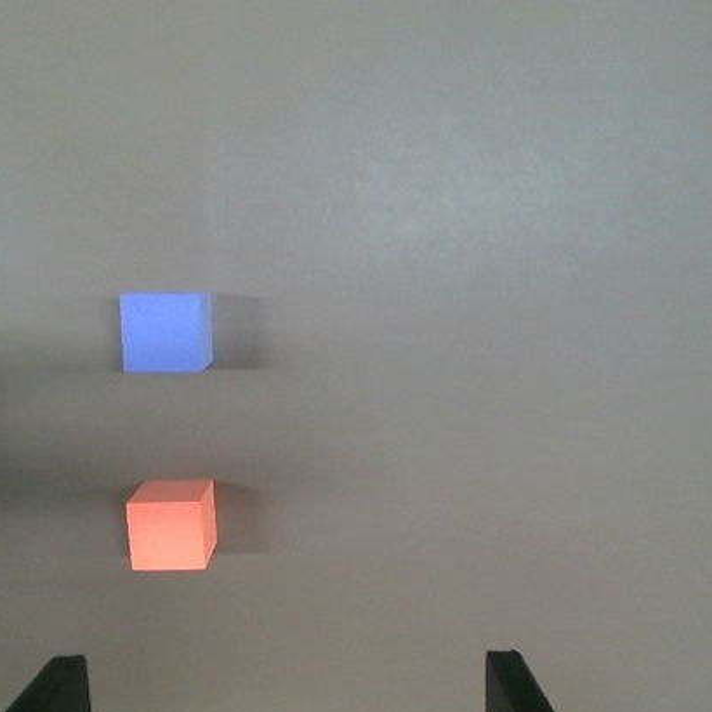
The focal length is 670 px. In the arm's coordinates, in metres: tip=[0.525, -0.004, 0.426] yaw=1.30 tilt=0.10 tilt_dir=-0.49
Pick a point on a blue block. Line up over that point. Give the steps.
Blue block: at (164, 325)
Going straight down, the gripper lands at: (326, 382)
Error right in the image: about -0.121 m
Error up in the image: about 0.055 m
Image right, in the arm's axes = (cos(yaw), sin(yaw)) = (cos(1.30), sin(1.30)) = (0.267, 0.964)
Image up, in the arm's axes = (-sin(yaw), cos(yaw)) = (-0.964, 0.267)
Move = error right * image right + error up * image up = -0.121 * (0.267, 0.964) + 0.055 * (-0.964, 0.267) = (-0.085, -0.102) m
Goal = tip + move = (0.525, -0.004) + (-0.085, -0.102) = (0.440, -0.106) m
Length of the move = sqrt((-0.085)^2 + (-0.102)^2) = 0.133 m
Lined up before moving (within 0.02 m)? 0.133 >= 0.02, so no
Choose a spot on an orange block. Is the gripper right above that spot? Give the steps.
Orange block: at (172, 513)
Going straight down, the gripper lands at: (326, 382)
Error right in the image: about -0.125 m
Error up in the image: about -0.097 m
Image right, in the arm's axes = (cos(yaw), sin(yaw)) = (cos(1.30), sin(1.30)) = (0.267, 0.964)
Image up, in the arm's axes = (-sin(yaw), cos(yaw)) = (-0.964, 0.267)
Move = error right * image right + error up * image up = -0.125 * (0.267, 0.964) + (-0.097) * (-0.964, 0.267) = (0.060, -0.146) m
Goal = tip + move = (0.525, -0.004) + (0.060, -0.146) = (0.585, -0.150) m
Length of the move = sqrt(0.060^2 + (-0.146)^2) = 0.158 m
Lined up (within 0.02 m)? 0.158 >= 0.02, so no
